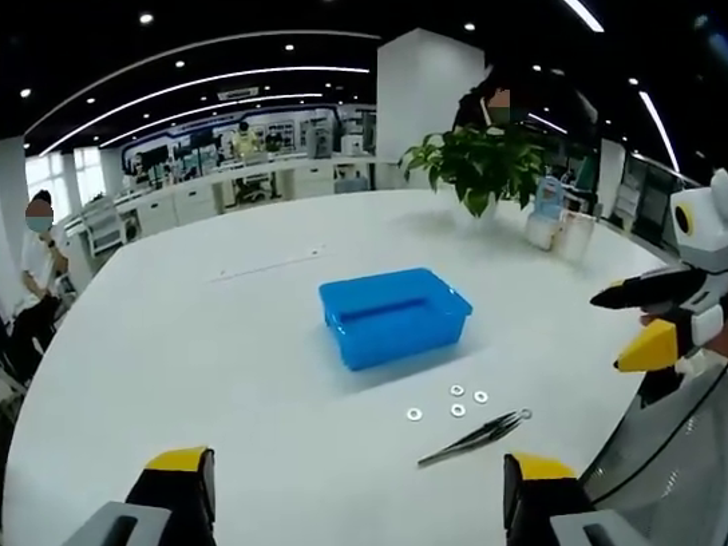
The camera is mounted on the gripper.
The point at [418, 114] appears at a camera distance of 2.668 metres.
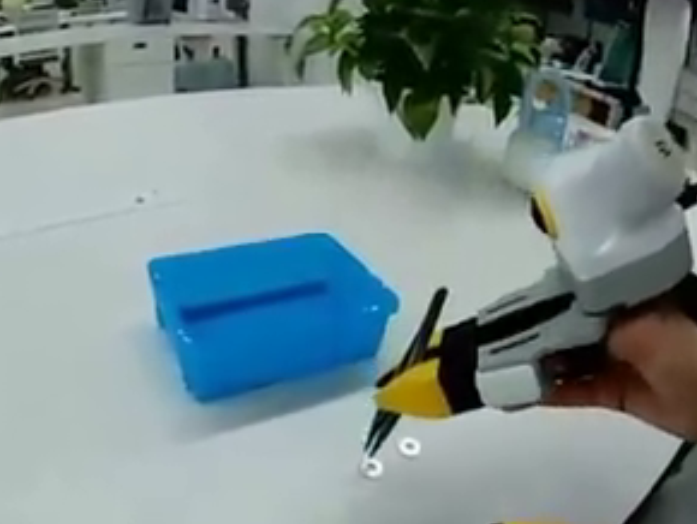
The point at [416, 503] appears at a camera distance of 0.294 metres.
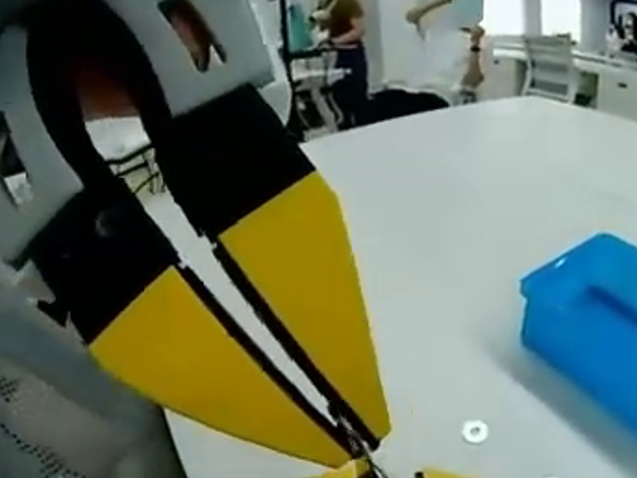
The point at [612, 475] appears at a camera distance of 0.146 metres.
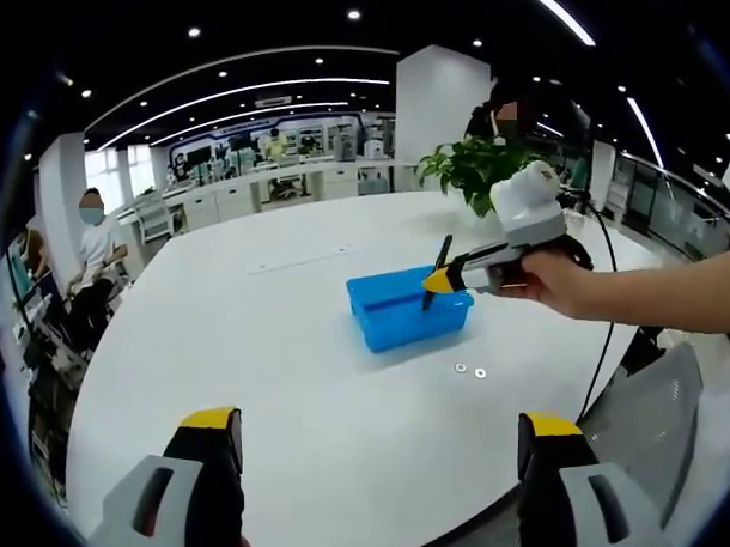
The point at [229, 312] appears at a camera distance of 0.425 metres.
